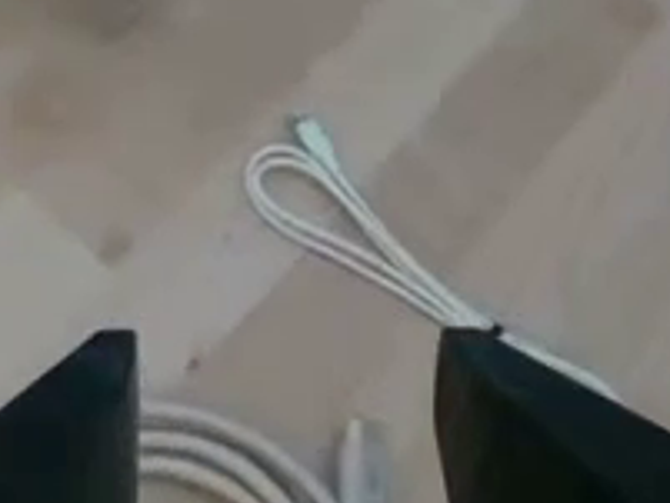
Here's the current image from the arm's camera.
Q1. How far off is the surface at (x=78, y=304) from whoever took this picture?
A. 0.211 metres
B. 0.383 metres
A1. B

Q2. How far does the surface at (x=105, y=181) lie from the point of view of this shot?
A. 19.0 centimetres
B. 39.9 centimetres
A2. B

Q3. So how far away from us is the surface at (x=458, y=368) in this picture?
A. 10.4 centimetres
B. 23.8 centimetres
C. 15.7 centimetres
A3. A

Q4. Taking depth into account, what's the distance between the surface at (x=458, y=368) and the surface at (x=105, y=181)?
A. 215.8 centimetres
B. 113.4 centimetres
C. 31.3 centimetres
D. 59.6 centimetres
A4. C

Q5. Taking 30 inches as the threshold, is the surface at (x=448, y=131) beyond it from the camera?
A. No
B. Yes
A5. A

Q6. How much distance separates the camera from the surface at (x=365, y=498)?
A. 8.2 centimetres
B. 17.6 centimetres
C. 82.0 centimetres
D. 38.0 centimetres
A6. D

